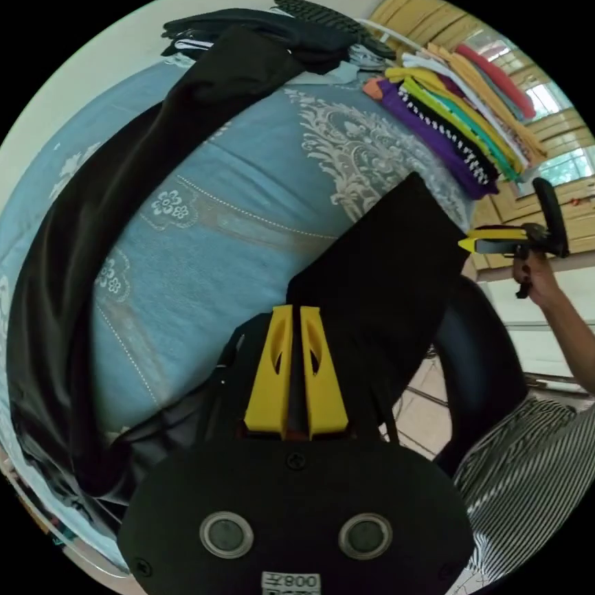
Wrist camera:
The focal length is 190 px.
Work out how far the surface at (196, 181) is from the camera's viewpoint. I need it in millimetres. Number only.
214
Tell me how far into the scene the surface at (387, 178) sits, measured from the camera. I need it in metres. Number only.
0.295
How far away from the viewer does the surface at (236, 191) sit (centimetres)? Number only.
22.5
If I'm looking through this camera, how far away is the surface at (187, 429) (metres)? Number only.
0.169
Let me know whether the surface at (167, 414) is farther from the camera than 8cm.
Yes.
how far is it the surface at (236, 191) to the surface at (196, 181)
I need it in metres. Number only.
0.058
